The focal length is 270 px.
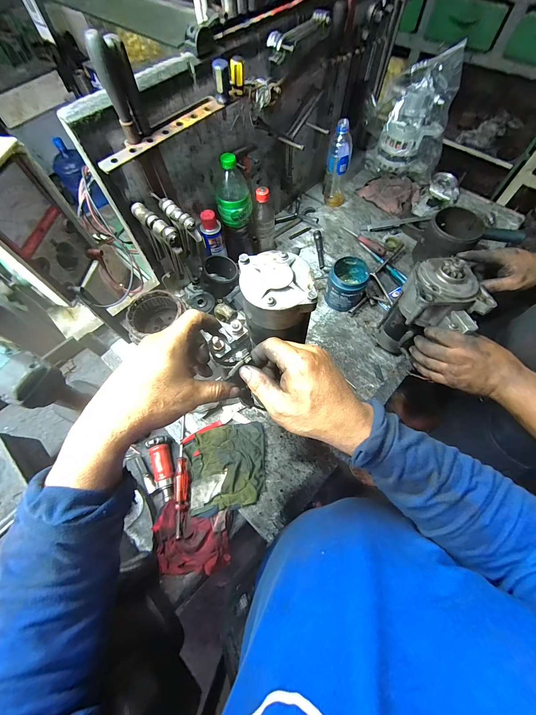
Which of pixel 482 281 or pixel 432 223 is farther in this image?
pixel 432 223

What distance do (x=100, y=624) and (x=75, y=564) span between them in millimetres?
63

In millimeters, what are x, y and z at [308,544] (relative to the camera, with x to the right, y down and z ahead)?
(48, 219, 312)

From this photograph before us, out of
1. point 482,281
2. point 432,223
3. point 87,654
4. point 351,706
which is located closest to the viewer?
point 351,706

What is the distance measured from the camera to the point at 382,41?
0.682m

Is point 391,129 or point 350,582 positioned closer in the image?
point 350,582

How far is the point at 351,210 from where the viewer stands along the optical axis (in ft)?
2.762

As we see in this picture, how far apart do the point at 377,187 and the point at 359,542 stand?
97.3cm

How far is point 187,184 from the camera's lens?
0.544 m

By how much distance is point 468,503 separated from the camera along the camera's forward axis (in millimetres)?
256

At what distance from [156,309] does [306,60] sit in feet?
2.033

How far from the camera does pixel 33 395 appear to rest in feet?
1.071

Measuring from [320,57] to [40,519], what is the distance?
35.43 inches

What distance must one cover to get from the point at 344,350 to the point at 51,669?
2.000 ft

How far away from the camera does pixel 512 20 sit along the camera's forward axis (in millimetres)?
954

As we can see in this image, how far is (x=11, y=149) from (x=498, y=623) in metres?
0.643

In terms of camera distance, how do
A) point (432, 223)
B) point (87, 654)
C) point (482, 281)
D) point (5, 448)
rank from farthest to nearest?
point (432, 223) → point (482, 281) → point (5, 448) → point (87, 654)

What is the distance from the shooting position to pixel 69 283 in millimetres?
417

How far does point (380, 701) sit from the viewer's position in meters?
0.158

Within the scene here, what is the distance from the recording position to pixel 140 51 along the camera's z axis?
792 millimetres

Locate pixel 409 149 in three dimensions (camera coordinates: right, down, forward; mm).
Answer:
(415, -611, 784)

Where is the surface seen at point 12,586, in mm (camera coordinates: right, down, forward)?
(-187, 168, 195)
